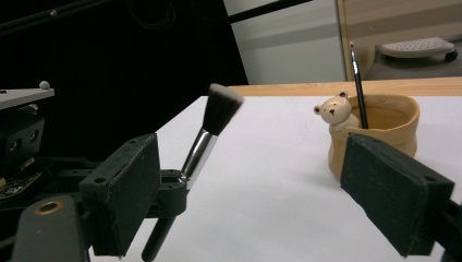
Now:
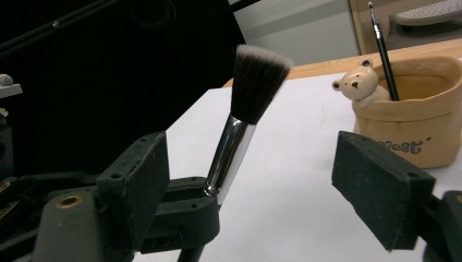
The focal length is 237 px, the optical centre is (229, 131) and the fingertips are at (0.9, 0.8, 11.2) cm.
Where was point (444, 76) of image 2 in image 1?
[403, 112]
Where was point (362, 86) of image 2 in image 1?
[337, 113]
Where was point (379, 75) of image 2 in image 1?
[353, 105]
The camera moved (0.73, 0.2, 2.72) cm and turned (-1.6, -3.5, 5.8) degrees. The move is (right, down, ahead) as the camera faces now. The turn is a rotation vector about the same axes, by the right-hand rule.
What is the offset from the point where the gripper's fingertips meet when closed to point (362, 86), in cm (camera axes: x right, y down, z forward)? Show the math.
In image 1: (337, 113)
Lens distortion: small
Without the rotation = (337, 113) rotated by (1.6, 3.5, -5.8) degrees = (353, 94)
Shift in x = 353 - 362 = -9 px, too small to triangulate
Depth ≈ 18.2 cm
Right of the camera = (x - centre x) * depth / focal length = (362 - 229) * 18.2 / 237 = 10.2 cm
Down from the camera = (y - centre y) * depth / focal length = (86 - 131) * 18.2 / 237 = -3.5 cm
From the fingertips = (right, down, depth) - fingertips = (10.2, -3.5, 18.2) - (0.9, 0.8, 11.2) = (9.3, -4.3, 7.0) cm
Would the fingertips close on that exact spot? no
